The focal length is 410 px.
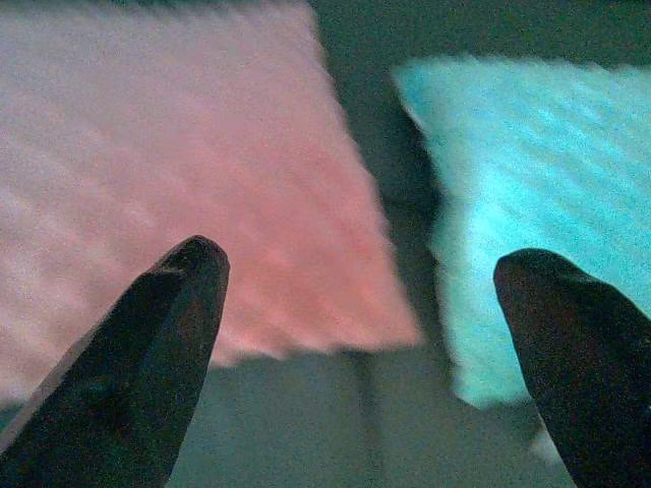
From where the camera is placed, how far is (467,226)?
24.5 centimetres

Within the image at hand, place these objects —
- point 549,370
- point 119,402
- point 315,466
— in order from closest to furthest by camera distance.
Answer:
point 119,402 → point 549,370 → point 315,466

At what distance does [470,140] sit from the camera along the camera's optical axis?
0.256 metres

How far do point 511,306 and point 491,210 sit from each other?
15.4cm

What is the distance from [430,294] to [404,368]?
49mm

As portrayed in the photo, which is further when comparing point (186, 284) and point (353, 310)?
point (353, 310)

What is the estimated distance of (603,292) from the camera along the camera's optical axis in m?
0.076

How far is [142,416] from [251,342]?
150 mm

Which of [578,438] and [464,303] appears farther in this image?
[464,303]

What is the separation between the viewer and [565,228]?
0.221 meters

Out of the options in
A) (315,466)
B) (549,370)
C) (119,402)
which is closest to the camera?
(119,402)

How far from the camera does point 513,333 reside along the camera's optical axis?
9.8cm

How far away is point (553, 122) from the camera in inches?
9.38

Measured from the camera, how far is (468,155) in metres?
0.254

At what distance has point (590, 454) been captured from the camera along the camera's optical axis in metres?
0.069

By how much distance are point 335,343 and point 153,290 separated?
0.161m

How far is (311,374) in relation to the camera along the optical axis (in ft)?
0.708

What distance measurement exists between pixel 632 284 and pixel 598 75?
14.1 centimetres

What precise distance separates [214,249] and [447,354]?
18.7 centimetres

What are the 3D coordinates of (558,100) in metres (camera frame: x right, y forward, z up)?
(0.141, 0.247, 0.085)

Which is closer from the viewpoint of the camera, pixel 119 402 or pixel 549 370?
pixel 119 402

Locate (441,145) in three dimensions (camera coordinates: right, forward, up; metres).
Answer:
(0.076, 0.269, 0.062)

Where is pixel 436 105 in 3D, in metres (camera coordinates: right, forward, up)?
(0.076, 0.281, 0.093)
